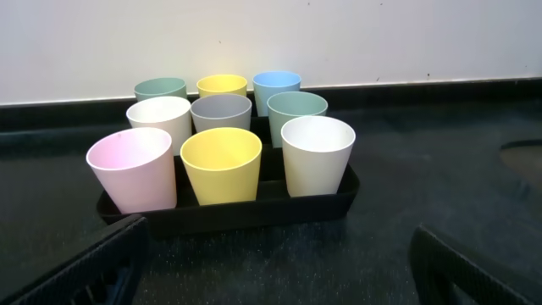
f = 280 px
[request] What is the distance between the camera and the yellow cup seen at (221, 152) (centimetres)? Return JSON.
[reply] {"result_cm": 30.1}
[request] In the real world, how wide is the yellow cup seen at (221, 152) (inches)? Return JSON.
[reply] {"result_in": 2.6}
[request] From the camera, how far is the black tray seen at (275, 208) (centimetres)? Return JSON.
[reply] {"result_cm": 26.9}
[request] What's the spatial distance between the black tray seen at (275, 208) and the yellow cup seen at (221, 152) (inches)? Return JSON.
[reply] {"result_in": 3.4}
